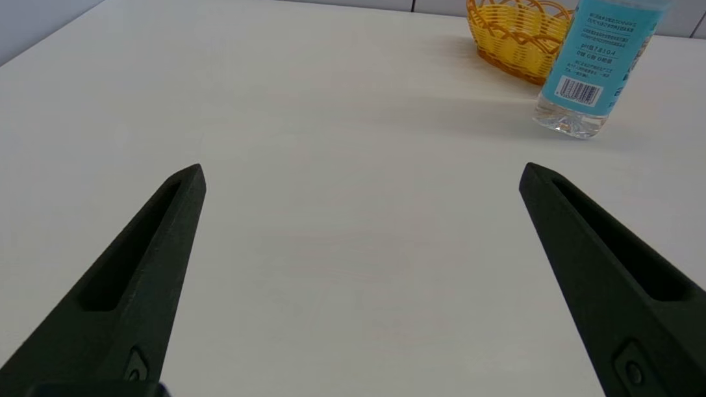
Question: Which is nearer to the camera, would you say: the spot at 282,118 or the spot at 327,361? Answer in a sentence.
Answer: The nearer to the camera, of the spot at 282,118 and the spot at 327,361, is the spot at 327,361.

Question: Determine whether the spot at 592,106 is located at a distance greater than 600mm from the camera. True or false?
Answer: false

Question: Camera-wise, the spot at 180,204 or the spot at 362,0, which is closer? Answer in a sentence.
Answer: Out of the spot at 180,204 and the spot at 362,0, closest to the camera is the spot at 180,204.

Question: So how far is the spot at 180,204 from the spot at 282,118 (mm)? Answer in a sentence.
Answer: From the spot at 180,204 to the spot at 282,118 it is 253mm.

